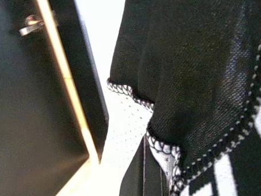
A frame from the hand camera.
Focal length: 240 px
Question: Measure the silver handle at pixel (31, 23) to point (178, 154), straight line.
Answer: 96.0 centimetres.

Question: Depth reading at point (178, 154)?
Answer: 7.6 centimetres.

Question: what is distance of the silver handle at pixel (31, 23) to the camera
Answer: 90.7 centimetres.

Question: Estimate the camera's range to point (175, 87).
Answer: 8.0 centimetres.

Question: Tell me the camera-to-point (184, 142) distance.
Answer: 7.7 centimetres.

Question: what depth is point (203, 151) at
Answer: 7.8 centimetres.

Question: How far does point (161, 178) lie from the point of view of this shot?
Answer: 7.7 centimetres.

